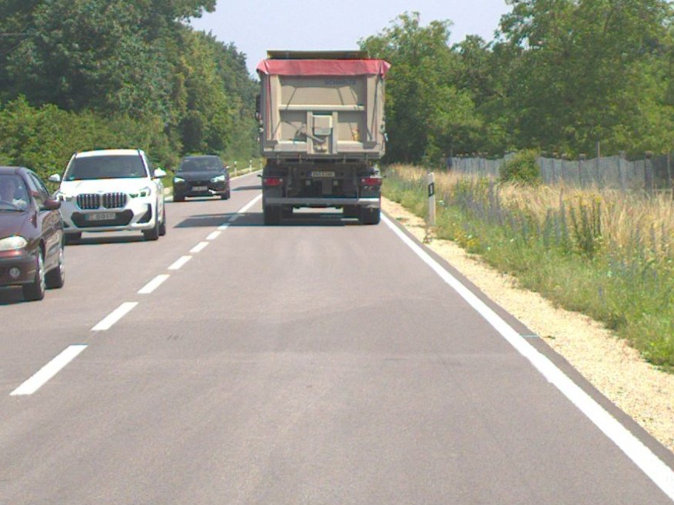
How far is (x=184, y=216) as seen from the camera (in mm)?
47542

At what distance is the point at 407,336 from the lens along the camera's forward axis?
21.7 meters

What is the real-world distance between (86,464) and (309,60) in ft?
135

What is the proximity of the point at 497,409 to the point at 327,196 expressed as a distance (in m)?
38.0

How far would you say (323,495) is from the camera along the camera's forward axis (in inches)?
466

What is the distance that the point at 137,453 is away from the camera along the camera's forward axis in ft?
44.2

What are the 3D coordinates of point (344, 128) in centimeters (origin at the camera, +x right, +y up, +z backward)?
(15, 247, -5338)

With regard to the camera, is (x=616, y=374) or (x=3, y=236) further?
(x=3, y=236)

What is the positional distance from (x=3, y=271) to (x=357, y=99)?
84.7 feet

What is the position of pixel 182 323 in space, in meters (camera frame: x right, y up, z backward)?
(-1.35, -0.62, -23.26)

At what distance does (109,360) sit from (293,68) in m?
34.7

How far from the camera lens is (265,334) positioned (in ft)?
71.6

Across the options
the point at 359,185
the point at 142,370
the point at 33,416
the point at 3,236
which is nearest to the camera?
the point at 33,416

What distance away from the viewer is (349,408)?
619 inches

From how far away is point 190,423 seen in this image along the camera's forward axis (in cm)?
1489

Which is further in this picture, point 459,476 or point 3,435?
point 3,435

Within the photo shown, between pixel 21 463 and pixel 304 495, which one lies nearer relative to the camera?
pixel 304 495

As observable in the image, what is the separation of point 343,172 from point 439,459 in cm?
4101

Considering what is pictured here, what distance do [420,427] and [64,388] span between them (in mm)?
3301

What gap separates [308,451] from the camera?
1349 centimetres

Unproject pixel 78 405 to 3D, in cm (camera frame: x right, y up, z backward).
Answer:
(-154, -90, -1588)

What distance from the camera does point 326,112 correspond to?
53568 millimetres

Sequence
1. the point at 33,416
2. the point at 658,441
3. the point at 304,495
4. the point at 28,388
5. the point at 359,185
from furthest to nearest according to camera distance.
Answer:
the point at 359,185 > the point at 28,388 > the point at 33,416 > the point at 658,441 > the point at 304,495
